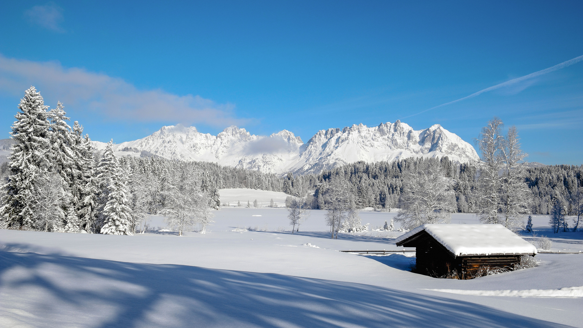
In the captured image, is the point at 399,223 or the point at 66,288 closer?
the point at 66,288

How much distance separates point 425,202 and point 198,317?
34.4 m

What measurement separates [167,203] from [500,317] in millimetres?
43221

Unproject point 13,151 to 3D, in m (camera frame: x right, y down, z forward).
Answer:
(-22.95, -1.04, 24.11)

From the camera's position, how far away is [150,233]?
4309cm

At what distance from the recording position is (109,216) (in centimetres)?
3156

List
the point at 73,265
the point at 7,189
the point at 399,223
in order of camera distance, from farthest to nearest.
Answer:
the point at 399,223 → the point at 7,189 → the point at 73,265

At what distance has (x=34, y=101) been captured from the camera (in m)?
24.9

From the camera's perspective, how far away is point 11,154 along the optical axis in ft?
79.1

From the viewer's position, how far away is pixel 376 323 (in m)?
4.96

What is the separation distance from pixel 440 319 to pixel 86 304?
249 inches

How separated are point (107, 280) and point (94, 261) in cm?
279

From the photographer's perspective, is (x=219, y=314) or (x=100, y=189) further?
(x=100, y=189)

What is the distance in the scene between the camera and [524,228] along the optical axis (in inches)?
1041

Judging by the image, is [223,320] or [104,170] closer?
[223,320]

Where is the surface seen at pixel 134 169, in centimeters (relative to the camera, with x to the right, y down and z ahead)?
(-3703, 132, 6875)

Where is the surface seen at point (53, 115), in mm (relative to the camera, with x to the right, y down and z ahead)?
(-22938, -4705, 28219)

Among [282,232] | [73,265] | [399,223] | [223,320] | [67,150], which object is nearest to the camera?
[223,320]

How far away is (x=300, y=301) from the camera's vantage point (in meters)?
5.81

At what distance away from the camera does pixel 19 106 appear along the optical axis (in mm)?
24328

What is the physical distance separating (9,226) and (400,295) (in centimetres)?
3086

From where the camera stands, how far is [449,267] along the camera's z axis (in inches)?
659

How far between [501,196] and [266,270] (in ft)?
77.3
